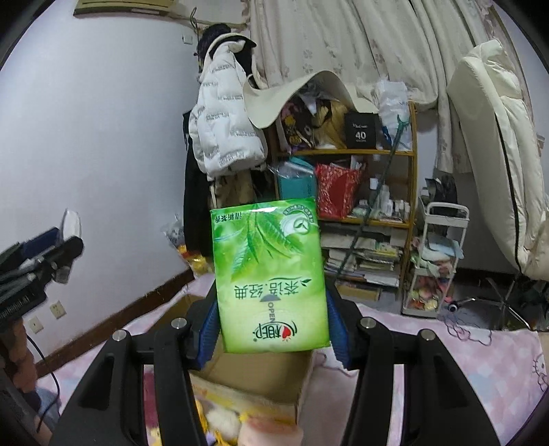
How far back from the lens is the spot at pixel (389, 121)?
Depth: 716 mm.

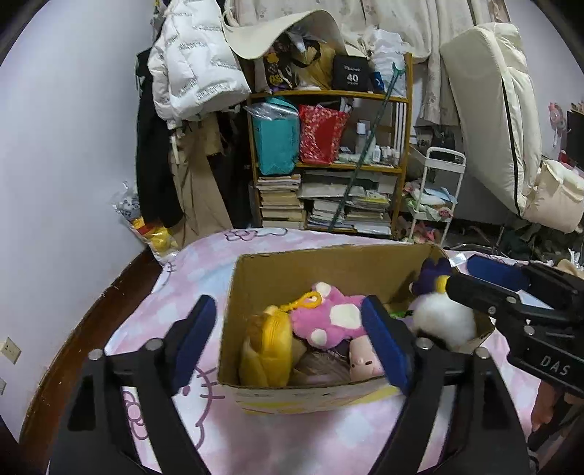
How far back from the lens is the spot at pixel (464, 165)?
Depth: 650 mm.

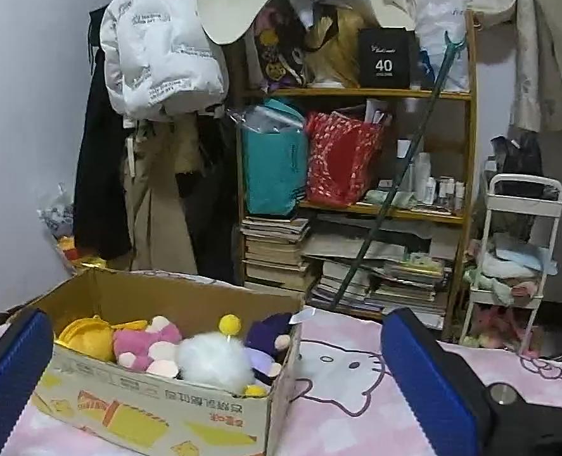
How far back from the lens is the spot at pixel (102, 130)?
Depth: 1047 mm.

